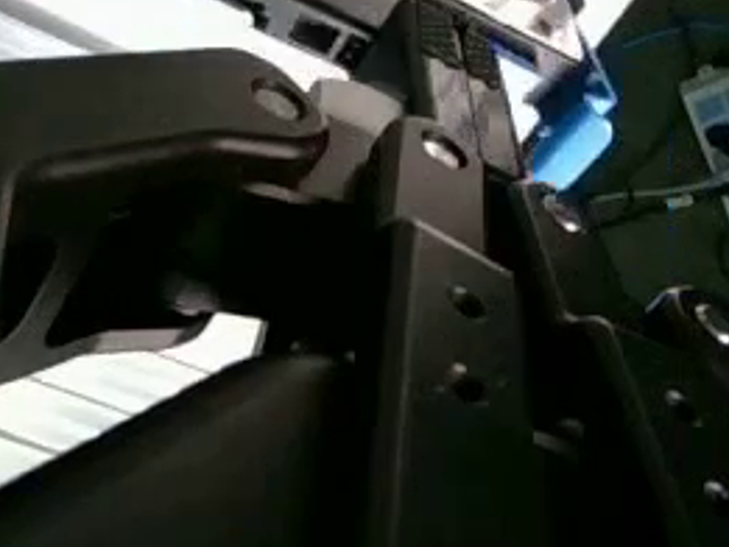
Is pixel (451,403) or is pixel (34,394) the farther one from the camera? pixel (34,394)
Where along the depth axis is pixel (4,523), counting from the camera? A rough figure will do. 0.07 m
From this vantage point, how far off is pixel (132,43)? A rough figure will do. 0.36 m
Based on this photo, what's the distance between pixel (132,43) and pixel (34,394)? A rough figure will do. 0.18 m
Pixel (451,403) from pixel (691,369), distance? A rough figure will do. 0.03 m
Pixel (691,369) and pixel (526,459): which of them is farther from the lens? pixel (691,369)
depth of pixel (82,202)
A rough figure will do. 0.09 m
